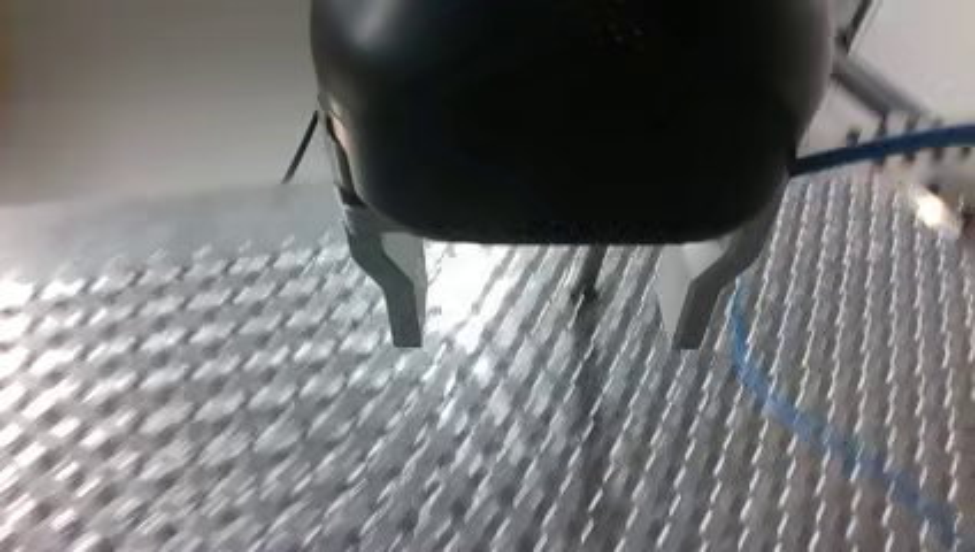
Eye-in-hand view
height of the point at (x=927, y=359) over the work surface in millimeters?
Its height is 0 millimetres.
